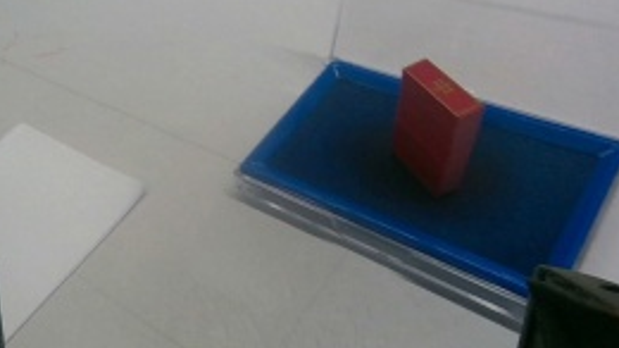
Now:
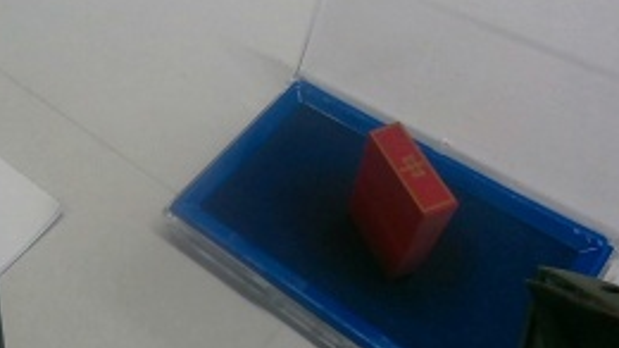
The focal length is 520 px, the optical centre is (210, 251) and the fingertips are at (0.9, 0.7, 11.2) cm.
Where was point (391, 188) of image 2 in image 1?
[426, 108]
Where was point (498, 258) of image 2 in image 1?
[528, 170]
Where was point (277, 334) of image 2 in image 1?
[345, 259]
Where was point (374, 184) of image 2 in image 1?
[413, 113]
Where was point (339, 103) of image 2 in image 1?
[371, 74]
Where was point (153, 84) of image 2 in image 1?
[208, 86]
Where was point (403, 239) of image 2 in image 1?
[442, 150]
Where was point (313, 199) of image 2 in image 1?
[360, 146]
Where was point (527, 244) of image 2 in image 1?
[551, 156]
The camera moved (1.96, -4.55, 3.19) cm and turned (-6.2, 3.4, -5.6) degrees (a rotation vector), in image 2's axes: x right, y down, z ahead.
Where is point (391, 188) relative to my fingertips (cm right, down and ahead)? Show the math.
In image 1: (426, 108)
Lens distortion: small
Corrected for the turn = (426, 108) rotated by (6.2, -3.4, 5.6) degrees = (413, 71)
Parallax in y = 71 - 188 = -117 px
Pixels from centre = 71 - 251 = -180 px
Depth = (focal length * move down - pixels from centre * move ahead) / parallax = (520 * (-4.55) - (-180) * 3.19) / (-117) = (-2366 - (-574.2)) / (-117) = -1791.8 / (-117) = 15.3 cm
Right of the camera = (x - centre x) * depth / focal length = (391 - 210) * 15.3 / 520 = 5.3 cm
Down from the camera = (y - centre y) * depth / focal length = (188 - 251) * 15.3 / 520 = -1.9 cm
From the fingertips = (right, down, depth) - fingertips = (5.3, -1.9, 15.3) - (0.9, 0.7, 11.2) = (4.4, -2.6, 4.1) cm
If I closed now, would that point be between the fingertips? no
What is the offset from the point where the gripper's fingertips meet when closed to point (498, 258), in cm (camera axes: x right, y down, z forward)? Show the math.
In image 1: (528, 170)
Lens distortion: small
Corrected for the turn = (528, 170) rotated by (6.2, -3.4, 5.6) degrees = (502, 145)
Parallax in y = 145 - 258 = -113 px
Pixels from centre = 145 - 251 = -106 px
Depth = (focal length * move down - pixels from centre * move ahead) / parallax = (520 * (-4.55) - (-106) * 3.19) / (-113) = (-2366 - (-338.14)) / (-113) = -2027.86 / (-113) = 17.9 cm
Right of the camera = (x - centre x) * depth / focal length = (498 - 210) * 17.9 / 520 = 9.9 cm
Down from the camera = (y - centre y) * depth / focal length = (258 - 251) * 17.9 / 520 = 0.2 cm
From the fingertips = (right, down, depth) - fingertips = (9.9, 0.2, 17.9) - (0.9, 0.7, 11.2) = (9.0, -0.5, 6.7) cm
If I closed now, would that point be between the fingertips? no
